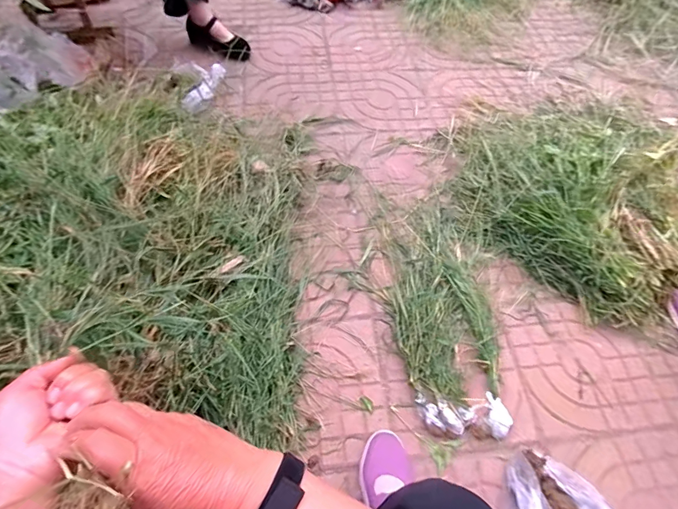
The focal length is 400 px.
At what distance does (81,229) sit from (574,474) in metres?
1.035

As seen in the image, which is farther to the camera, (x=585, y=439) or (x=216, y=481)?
(x=585, y=439)

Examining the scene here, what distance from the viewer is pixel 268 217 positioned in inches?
37.26

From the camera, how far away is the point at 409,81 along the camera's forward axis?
1432 mm

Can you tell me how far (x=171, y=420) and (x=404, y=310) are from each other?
2.162 feet

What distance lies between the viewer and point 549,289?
3.321 feet

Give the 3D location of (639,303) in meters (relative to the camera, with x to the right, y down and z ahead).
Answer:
(0.713, 0.117, 0.947)

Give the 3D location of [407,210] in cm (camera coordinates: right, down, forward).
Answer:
(19.1, -12.2, 110.2)

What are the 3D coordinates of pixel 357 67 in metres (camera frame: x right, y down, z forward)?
(0.067, -0.694, 1.471)

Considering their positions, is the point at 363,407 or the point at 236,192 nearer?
the point at 363,407

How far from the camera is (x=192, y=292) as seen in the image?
0.787 metres

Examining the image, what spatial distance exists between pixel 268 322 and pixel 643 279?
87.5 centimetres

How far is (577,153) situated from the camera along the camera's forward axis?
1.051 m

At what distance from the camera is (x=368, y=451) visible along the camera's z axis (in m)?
0.769

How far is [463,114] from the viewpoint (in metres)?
1.291

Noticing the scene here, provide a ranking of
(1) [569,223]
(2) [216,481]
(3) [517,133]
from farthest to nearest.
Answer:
1. (3) [517,133]
2. (1) [569,223]
3. (2) [216,481]

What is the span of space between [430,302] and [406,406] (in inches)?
9.18

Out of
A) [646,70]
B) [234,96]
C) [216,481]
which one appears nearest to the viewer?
[216,481]

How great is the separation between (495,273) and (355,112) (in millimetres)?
685

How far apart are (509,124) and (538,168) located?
23.1cm

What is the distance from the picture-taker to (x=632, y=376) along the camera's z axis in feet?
3.037

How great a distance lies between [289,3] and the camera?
1.654 metres

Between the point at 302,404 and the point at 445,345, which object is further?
the point at 445,345
